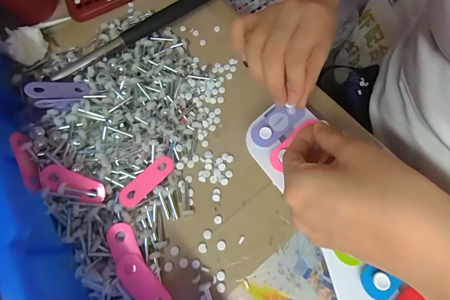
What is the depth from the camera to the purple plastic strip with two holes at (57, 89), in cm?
28.1
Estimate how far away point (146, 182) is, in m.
0.261
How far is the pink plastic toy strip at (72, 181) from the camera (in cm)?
25.3
